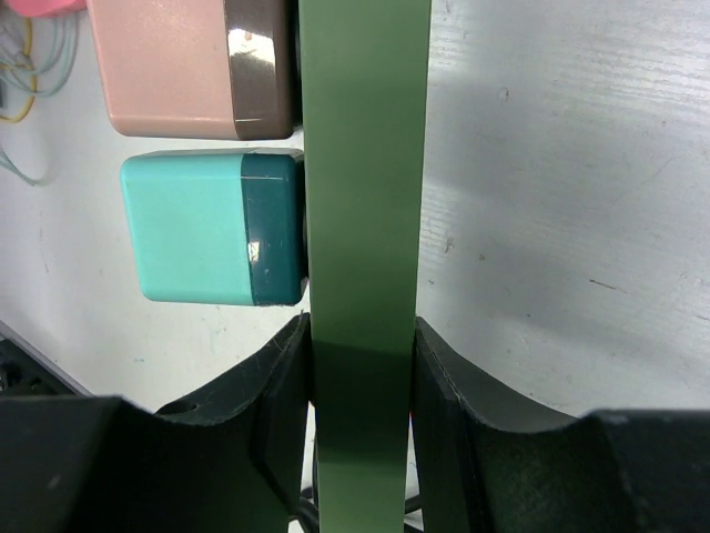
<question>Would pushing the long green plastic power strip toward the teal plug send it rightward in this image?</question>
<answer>no</answer>
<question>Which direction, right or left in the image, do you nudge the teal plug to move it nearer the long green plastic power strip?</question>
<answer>right</answer>
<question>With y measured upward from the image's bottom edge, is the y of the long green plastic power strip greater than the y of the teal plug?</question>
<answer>yes</answer>
